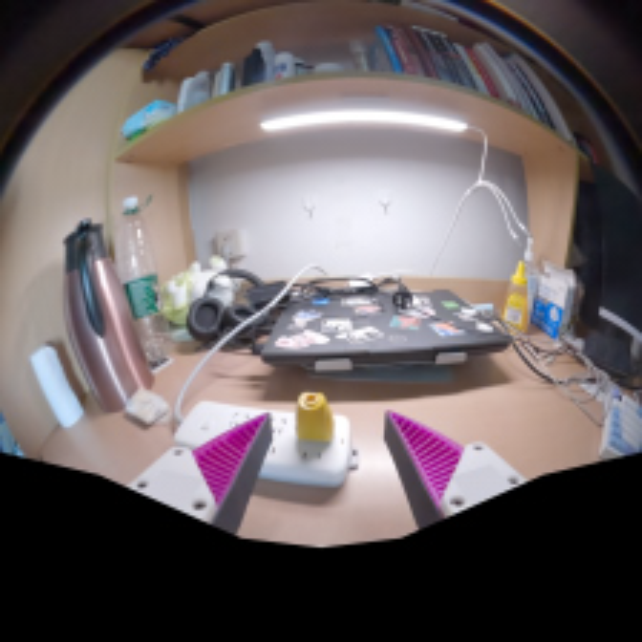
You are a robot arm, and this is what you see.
[request] How far off is point x=164, y=156 from whoever took this picture?
[reply] ~41.2 cm
[request] how far away is point x=339, y=348 from the camera in this shot
[reply] ~30.8 cm
[request] need distance point x=164, y=156 to point x=445, y=164
[reply] ~76.9 cm
[request] How far away from the viewer does point x=408, y=408 sit?
[reply] ~27.9 cm
[request] Can you tell how far point x=445, y=164 is from the camera?
[reply] ~56.8 cm
[request] Let me know the depth of point x=159, y=141.
[reply] ~31.5 cm
